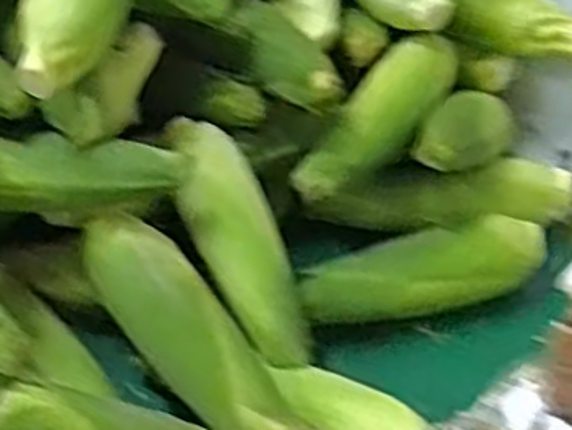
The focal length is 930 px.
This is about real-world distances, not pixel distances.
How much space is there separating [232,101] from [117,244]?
0.515 feet

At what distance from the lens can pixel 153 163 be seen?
0.670 metres

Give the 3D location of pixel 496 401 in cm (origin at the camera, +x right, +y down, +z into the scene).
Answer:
(9.5, 8.6, 45.7)

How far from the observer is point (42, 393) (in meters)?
0.614

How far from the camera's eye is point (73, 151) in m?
0.672

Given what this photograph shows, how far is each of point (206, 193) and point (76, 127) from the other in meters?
0.113

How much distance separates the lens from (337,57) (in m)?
0.832

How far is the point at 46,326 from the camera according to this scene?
687mm

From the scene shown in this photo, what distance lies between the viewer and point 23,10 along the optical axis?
0.621 m

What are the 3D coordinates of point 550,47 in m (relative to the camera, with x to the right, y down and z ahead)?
(0.225, -0.145, 0.846)

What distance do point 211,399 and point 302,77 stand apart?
250 millimetres

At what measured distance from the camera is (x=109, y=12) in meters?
0.647

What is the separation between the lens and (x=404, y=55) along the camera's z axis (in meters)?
0.829

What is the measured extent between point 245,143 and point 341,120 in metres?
0.083

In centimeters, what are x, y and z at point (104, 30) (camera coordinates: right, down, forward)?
(-12.8, -13.0, 64.4)

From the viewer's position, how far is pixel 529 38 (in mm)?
850
